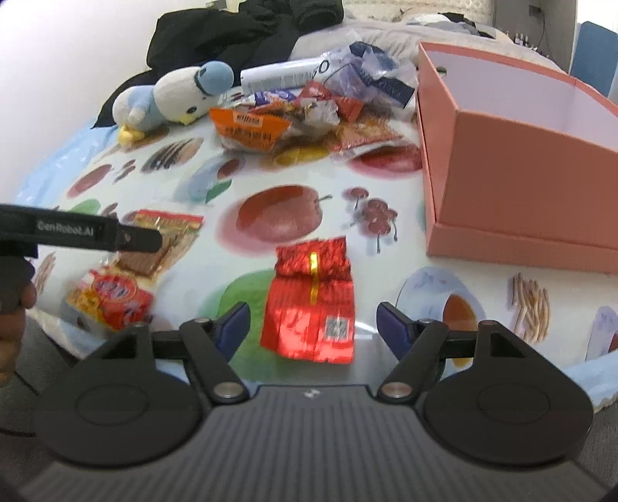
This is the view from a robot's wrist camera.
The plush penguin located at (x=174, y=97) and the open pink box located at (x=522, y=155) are 50.5 centimetres apart.
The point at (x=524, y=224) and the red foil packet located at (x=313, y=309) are 15.9 centimetres apart.
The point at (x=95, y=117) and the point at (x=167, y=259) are 95.0 centimetres apart.
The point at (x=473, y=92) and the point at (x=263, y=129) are 34.7 centimetres apart.
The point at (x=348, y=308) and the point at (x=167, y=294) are 15.2 centimetres apart.
